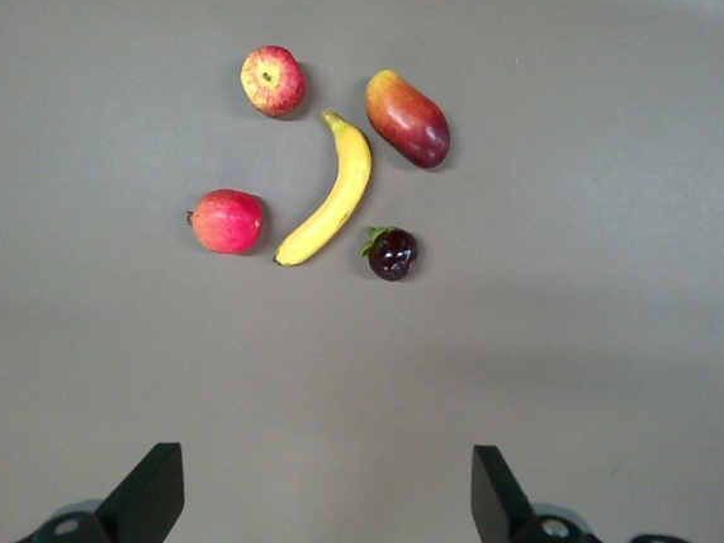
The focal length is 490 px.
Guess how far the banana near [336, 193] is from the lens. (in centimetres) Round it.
Approximately 57 cm.
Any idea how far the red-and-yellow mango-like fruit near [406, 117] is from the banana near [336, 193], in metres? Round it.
Approximately 0.11 m.
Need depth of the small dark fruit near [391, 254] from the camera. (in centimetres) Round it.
Approximately 56 cm.
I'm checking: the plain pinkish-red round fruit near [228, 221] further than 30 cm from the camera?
Yes.
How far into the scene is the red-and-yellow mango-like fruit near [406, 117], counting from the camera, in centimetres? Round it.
Approximately 54 cm.
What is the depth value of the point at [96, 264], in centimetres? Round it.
Approximately 63 cm.
